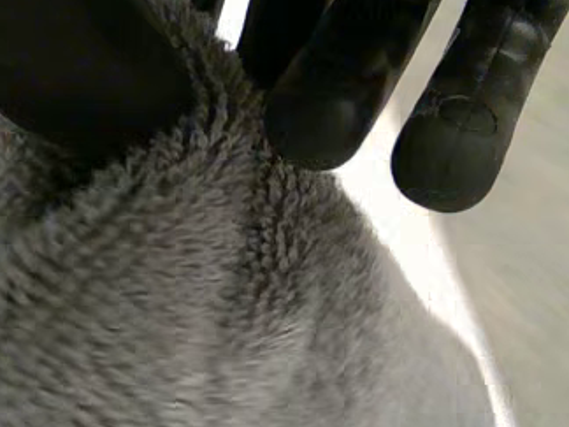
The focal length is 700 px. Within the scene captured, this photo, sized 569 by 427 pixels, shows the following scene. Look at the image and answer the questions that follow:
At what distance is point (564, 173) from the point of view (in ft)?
2.266

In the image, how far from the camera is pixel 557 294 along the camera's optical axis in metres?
0.660

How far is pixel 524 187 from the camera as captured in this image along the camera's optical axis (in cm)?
70.9

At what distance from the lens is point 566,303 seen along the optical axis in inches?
25.69

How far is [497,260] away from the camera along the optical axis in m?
0.701

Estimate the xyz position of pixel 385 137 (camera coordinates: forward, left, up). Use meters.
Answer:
(0.732, -0.104, 0.079)

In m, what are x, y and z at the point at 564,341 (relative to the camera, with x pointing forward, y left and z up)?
(0.643, -0.250, -0.115)

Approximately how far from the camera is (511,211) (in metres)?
0.708

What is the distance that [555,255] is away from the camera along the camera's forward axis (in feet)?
2.204

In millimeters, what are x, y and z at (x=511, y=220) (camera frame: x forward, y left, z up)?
(706, -224, -7)

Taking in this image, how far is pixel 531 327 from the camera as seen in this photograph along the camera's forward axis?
2.179ft

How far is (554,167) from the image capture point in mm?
697
